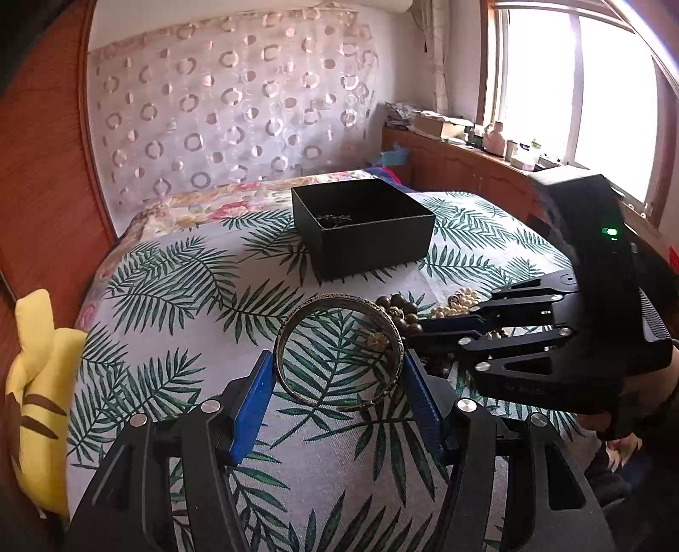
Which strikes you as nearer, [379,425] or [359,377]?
[379,425]

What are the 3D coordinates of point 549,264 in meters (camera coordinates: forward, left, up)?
(0.300, -0.320, 0.038)

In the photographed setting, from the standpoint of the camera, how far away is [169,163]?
1513mm

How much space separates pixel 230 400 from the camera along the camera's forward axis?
0.077 m

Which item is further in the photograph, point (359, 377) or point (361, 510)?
point (359, 377)

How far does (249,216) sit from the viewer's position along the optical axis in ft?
1.213

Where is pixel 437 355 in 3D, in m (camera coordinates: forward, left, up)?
(0.157, -0.064, -0.043)

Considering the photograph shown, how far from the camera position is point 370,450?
0.137m

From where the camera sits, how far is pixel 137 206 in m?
1.566

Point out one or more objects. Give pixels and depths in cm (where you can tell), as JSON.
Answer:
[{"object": "box", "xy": [364, 229], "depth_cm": 23.2}, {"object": "bangle", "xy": [339, 350]}, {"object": "leaf-print cover", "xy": [169, 297], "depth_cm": 23.5}, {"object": "beads", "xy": [399, 306], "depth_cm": 21.8}]

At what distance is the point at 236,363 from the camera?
7.19 inches

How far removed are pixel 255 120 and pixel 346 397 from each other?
6.797 feet

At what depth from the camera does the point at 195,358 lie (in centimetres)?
18.2

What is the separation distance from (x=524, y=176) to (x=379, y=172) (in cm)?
85.5

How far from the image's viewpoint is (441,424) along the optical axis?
68 millimetres

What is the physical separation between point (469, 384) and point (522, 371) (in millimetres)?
73

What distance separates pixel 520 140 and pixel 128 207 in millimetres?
2961

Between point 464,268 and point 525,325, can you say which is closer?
point 525,325
